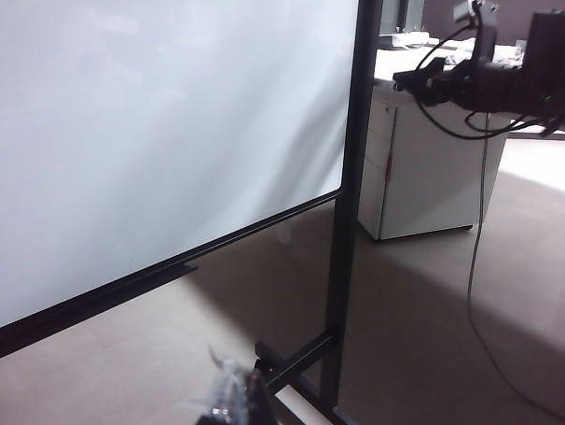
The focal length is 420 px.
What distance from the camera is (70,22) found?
0.361 metres

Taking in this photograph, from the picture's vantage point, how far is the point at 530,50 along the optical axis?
0.471 meters

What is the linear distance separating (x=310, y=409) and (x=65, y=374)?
71.9cm

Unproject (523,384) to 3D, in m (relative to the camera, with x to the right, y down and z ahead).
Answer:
(0.670, 0.477, 1.173)

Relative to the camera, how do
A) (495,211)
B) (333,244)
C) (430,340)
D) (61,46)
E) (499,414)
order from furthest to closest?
1. (495,211)
2. (430,340)
3. (499,414)
4. (333,244)
5. (61,46)

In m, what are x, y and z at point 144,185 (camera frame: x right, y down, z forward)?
(-0.151, -0.030, 0.468)

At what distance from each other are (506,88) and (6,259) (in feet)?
1.861

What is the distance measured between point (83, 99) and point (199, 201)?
180mm

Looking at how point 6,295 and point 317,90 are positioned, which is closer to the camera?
point 6,295

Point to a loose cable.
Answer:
[480, 225]

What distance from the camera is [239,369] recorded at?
1.238 metres

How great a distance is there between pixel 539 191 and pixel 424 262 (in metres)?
1.051

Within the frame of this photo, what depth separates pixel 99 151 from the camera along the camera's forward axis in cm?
42.1

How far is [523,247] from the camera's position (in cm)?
179.4

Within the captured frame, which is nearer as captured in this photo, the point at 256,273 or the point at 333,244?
the point at 333,244

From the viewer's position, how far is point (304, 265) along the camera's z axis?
5.628 ft

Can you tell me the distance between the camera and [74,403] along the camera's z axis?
114.9 cm

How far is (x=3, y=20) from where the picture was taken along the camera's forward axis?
327mm
